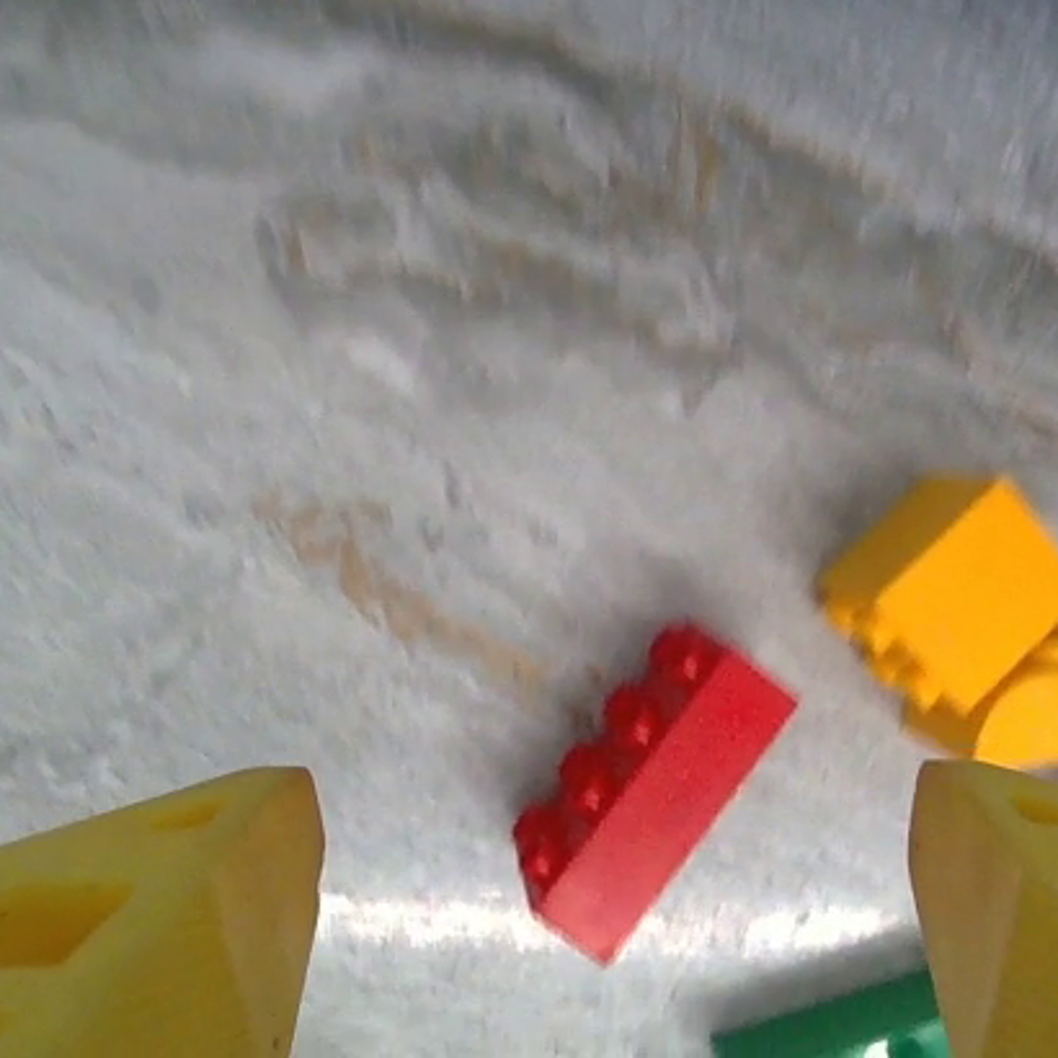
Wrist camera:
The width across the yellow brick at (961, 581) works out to four centimetres.
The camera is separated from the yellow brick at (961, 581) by twenty-one centimetres.
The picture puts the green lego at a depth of twenty-three centimetres.
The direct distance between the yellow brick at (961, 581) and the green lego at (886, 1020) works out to ten centimetres.
